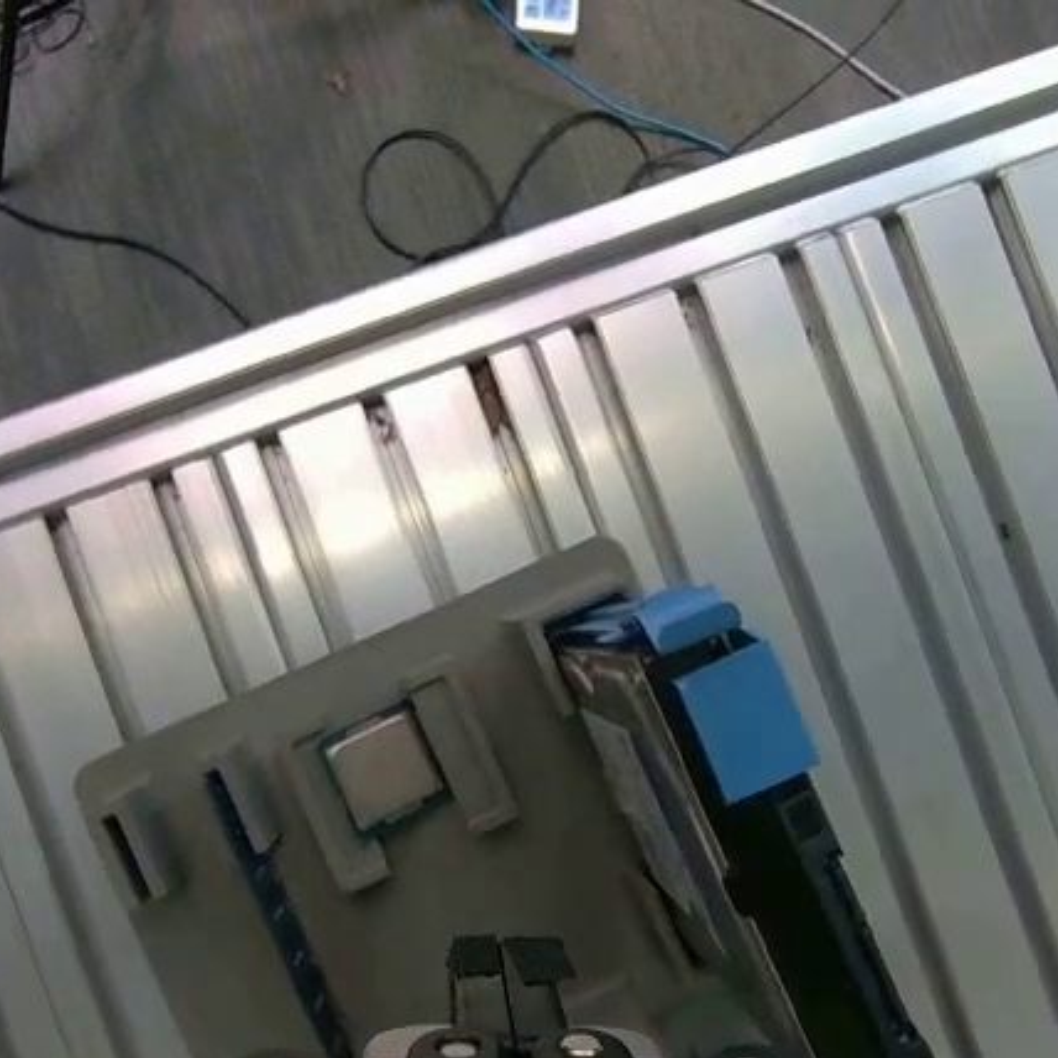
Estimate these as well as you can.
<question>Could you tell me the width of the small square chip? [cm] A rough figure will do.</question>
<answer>3</answer>
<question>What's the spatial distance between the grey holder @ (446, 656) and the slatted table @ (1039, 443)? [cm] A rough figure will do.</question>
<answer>23</answer>
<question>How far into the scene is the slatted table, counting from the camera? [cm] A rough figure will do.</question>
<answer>35</answer>
